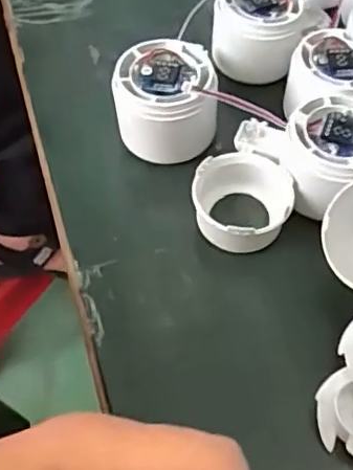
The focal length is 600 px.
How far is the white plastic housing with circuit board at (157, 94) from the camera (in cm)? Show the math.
Endpoints: (163, 38), (163, 164)
True size ≈ 7.5 cm
Size in pixels = 164 − 38 = 126 px
Distance from the camera = focal length × true size / size in pixels = 600 × 7.5 / 126 = 35.7 cm
